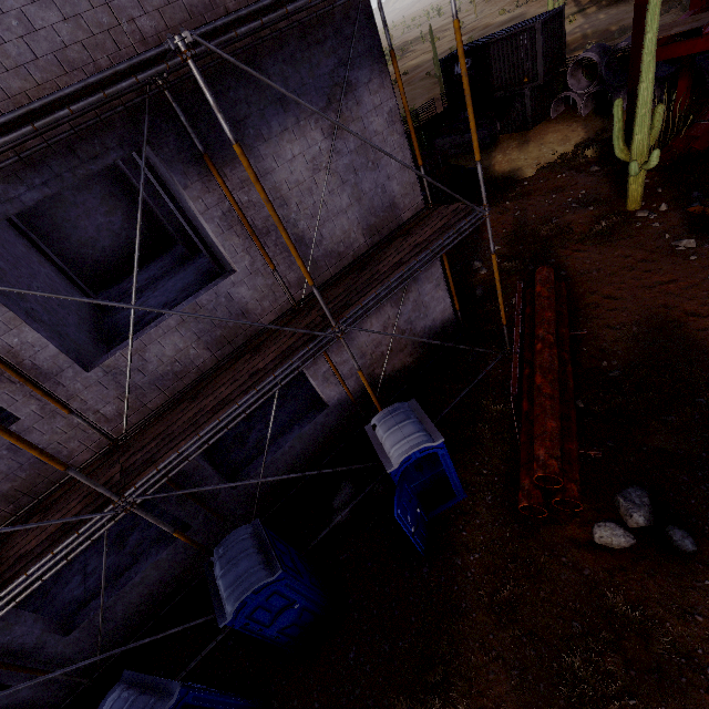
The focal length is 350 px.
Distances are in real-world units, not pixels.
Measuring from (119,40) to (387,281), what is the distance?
4946mm

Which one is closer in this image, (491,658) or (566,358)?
(491,658)

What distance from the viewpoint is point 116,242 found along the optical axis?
49.2ft

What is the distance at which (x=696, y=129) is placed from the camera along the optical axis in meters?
12.6

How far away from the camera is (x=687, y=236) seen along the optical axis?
10.5 m

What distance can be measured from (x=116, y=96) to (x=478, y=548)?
9.11 meters

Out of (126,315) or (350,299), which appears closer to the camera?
(350,299)

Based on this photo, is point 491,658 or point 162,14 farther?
point 491,658

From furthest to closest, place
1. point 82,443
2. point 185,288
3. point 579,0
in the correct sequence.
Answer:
point 579,0
point 185,288
point 82,443

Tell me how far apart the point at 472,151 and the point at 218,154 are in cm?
2105

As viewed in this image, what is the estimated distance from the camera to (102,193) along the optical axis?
1420 centimetres

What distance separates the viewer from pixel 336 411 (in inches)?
357

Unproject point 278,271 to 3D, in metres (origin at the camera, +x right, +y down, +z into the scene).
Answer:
(-1.48, -1.61, 6.91)

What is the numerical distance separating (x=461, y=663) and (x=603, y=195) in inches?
622

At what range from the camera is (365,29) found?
627 cm

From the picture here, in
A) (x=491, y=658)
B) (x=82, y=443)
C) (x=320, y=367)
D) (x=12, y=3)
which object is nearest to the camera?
(x=12, y=3)

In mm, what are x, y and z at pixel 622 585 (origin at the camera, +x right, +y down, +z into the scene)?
(4236, 3657, 5613)

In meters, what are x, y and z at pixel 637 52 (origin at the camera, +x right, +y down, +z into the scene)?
(9.22, -9.83, 11.55)

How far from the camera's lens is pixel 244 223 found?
237 inches

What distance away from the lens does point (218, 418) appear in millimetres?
5352

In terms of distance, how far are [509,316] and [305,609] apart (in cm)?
917

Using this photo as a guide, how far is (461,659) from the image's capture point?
5727 mm

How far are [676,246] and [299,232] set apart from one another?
1103 cm
